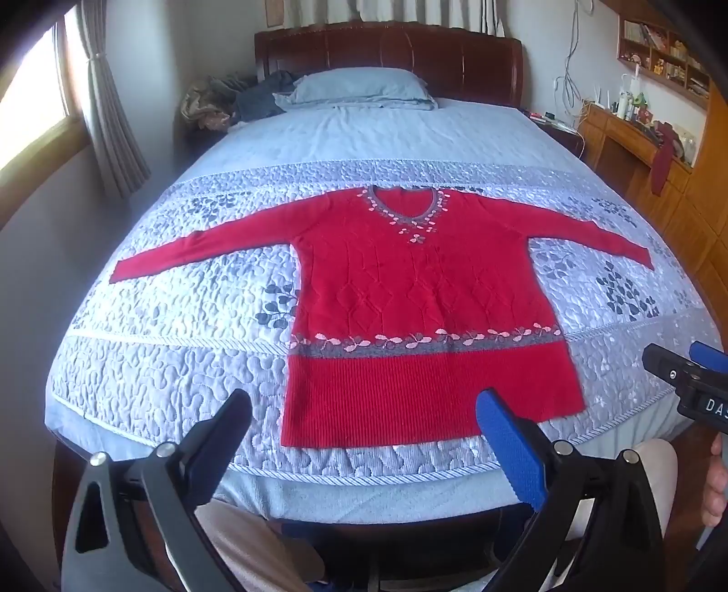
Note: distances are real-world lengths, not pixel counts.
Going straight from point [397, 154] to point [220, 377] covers 81.3 centimeters.
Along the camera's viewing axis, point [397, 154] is 79.6 centimeters out.
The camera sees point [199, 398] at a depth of 29.6 centimeters.
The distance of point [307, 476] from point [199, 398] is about 16.4 centimeters.
